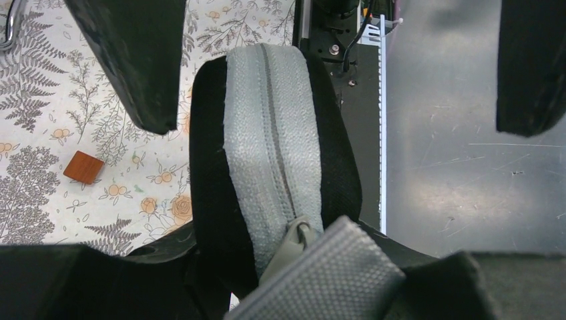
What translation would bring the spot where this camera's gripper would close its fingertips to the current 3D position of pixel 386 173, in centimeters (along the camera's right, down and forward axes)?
(14.2, -0.5, 24.5)

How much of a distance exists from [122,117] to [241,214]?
1.141ft

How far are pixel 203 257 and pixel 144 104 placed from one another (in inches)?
1.68

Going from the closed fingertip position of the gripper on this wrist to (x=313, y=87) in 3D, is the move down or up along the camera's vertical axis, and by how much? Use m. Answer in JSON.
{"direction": "up", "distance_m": 0.040}

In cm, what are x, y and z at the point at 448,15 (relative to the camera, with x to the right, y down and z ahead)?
(26.9, -24.4, 46.7)

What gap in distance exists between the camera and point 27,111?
333 mm

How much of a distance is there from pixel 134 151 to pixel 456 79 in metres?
0.476

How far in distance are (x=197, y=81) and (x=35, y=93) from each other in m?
0.375

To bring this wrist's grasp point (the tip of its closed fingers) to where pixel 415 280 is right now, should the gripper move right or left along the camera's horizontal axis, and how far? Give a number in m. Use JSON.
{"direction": "right", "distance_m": 0.024}

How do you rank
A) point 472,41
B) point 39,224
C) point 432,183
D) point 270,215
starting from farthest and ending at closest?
point 472,41, point 432,183, point 39,224, point 270,215

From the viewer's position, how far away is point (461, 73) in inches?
17.67

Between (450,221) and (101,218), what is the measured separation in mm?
447

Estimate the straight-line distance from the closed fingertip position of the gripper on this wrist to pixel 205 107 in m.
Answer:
0.083

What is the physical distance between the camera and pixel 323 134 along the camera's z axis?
7.3 cm

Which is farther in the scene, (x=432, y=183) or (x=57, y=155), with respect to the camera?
(x=432, y=183)

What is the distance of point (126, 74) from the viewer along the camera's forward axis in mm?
67

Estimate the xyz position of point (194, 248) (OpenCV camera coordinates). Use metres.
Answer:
(-0.024, 0.023, 0.076)

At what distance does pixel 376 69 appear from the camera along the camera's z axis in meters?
0.418

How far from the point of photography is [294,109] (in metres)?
0.074

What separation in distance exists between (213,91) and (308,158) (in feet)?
0.108

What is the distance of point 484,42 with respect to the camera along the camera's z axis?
469mm

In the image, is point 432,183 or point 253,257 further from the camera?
point 432,183

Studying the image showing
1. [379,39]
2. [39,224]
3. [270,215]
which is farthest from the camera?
[379,39]

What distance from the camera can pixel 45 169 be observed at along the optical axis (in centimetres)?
32.5

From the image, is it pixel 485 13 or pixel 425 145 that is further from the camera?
pixel 485 13

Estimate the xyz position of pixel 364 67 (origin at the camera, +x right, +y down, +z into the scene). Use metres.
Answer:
(0.117, -0.140, 0.415)

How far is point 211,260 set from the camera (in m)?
0.071
